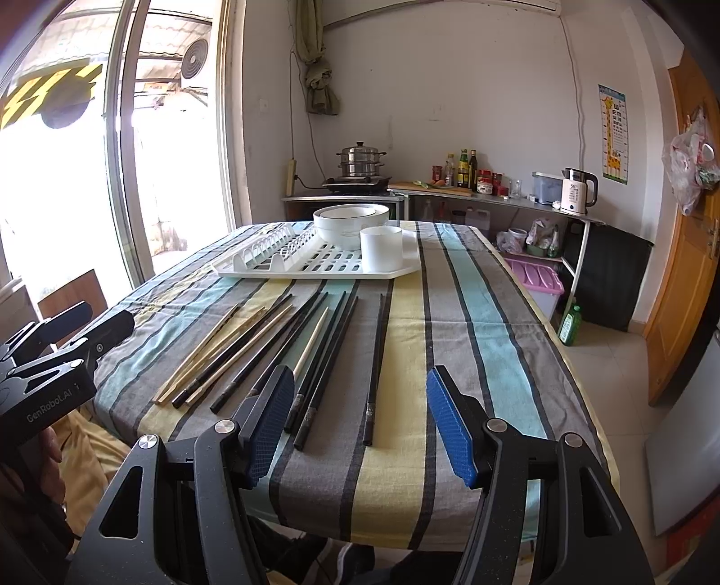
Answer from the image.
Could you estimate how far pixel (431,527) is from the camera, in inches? About 4.6 in from the camera.
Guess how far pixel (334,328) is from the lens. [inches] Roughly 11.4 in from the viewpoint.
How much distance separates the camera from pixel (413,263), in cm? Its depth is about 40.6 cm.
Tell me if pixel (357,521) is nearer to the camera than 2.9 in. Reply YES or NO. NO
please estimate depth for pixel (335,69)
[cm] Pixel (335,69) sits about 124.9 cm away.
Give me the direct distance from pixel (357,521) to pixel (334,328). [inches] About 7.6 in, straight-line.
